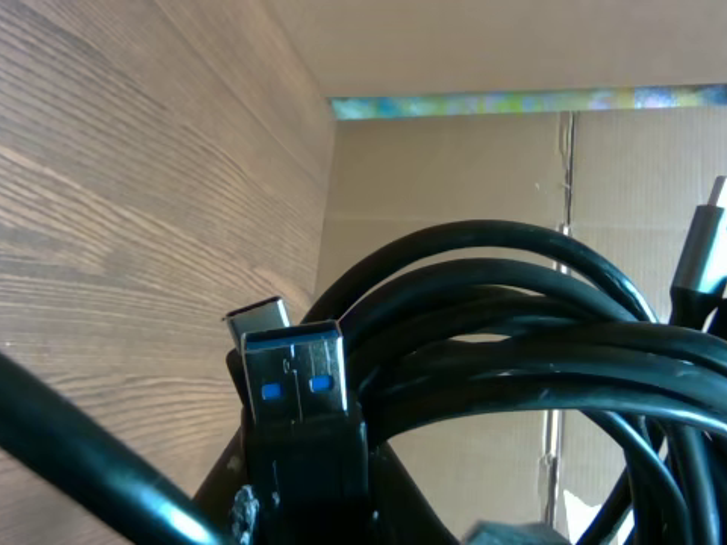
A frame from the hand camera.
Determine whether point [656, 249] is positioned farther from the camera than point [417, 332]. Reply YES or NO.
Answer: YES
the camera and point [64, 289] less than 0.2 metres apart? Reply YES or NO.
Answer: NO
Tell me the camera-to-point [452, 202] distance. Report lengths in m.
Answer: 0.927
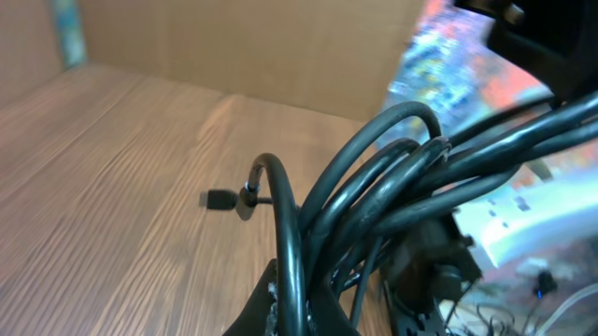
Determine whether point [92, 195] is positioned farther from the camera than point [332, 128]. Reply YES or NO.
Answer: NO
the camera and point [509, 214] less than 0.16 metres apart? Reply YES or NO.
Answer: NO
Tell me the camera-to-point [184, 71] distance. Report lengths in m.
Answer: 0.802
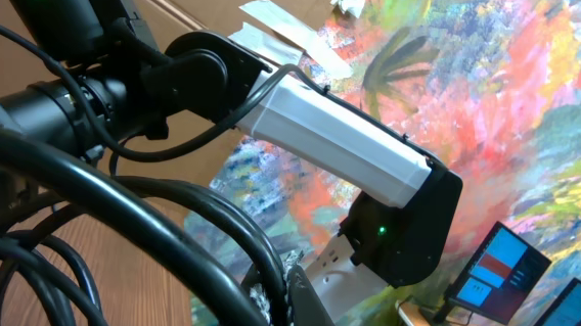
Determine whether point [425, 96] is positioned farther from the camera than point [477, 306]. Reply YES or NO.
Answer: NO
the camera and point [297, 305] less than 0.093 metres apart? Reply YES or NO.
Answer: YES
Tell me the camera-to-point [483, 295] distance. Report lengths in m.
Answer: 1.343
